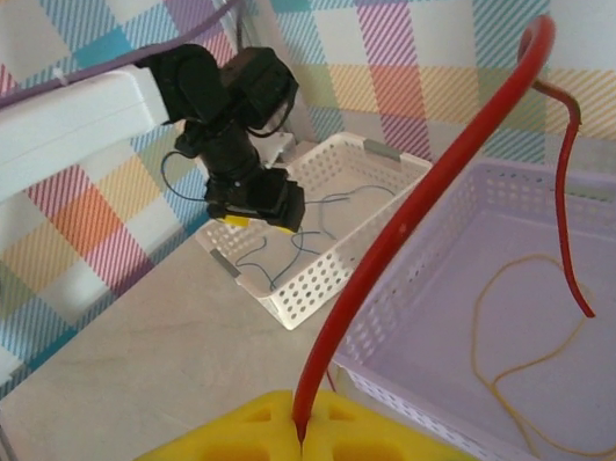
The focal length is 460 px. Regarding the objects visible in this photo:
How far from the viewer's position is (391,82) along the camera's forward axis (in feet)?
2.342

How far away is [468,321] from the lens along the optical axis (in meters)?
0.516

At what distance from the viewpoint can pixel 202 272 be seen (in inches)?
28.80

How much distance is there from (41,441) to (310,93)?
2.292ft

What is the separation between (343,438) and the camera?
7.1cm

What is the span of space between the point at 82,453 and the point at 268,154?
1.429 ft

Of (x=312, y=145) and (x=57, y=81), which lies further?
(x=312, y=145)

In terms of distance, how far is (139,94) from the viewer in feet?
1.236

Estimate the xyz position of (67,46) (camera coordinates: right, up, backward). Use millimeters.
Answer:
(-344, 264, -647)

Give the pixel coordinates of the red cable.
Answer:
(427, 198)

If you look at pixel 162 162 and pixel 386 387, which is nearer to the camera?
pixel 386 387

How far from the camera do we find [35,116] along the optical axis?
33.4 cm

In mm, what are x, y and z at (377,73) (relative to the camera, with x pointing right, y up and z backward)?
(108, 245, -721)

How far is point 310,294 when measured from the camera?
0.570m

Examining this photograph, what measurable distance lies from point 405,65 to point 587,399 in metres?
0.487

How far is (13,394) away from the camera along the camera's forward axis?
0.657 metres

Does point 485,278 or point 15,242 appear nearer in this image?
point 485,278

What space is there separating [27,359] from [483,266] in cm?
70.8
